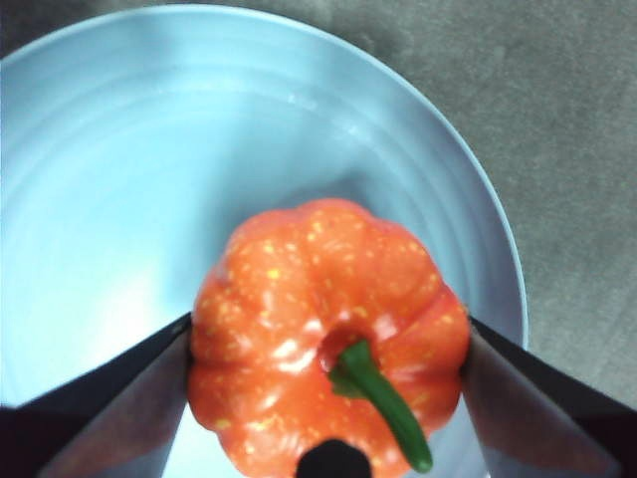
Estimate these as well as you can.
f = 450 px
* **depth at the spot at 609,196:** 0.181 m.
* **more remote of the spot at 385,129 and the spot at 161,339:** The spot at 385,129.
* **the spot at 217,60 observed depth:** 0.144 m.
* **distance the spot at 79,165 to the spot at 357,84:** 0.096 m.
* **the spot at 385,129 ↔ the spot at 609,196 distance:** 0.099 m.
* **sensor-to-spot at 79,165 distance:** 0.151 m.
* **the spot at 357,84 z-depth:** 0.145 m.
